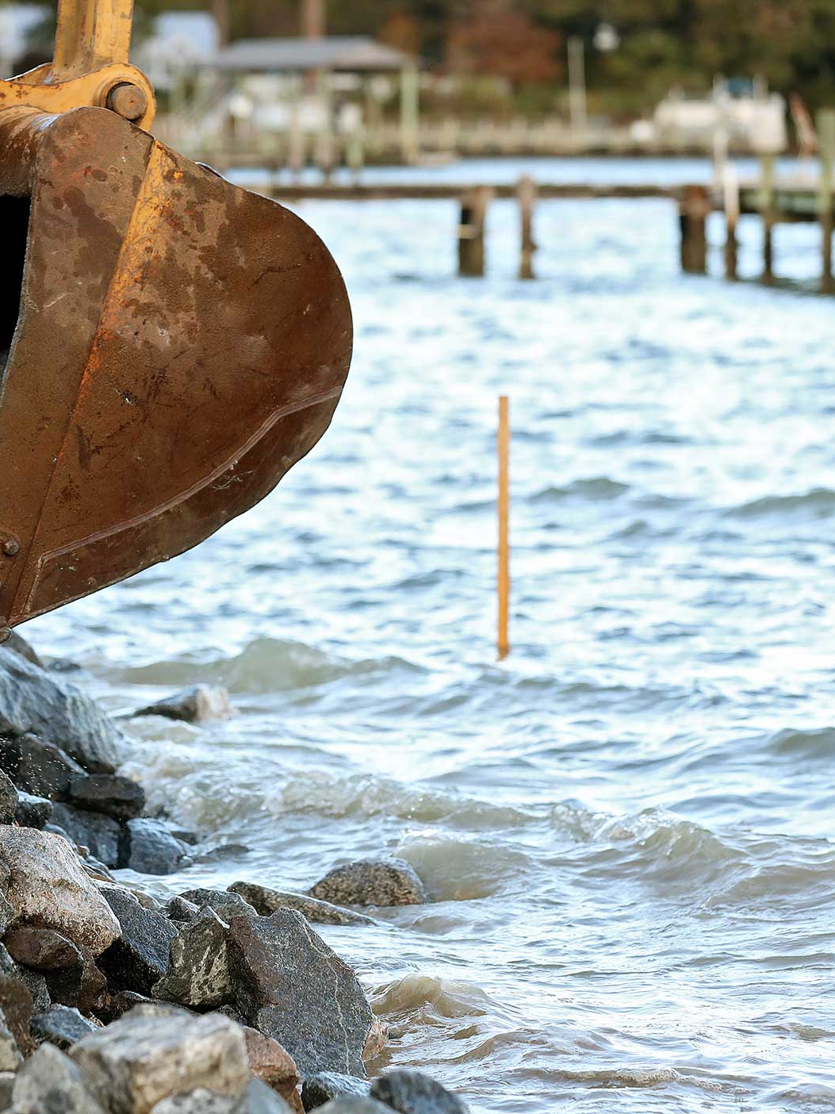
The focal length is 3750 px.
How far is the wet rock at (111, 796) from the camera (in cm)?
1193.0
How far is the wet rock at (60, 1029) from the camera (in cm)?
707.0
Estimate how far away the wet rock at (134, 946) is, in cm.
833.6
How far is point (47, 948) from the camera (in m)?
7.582
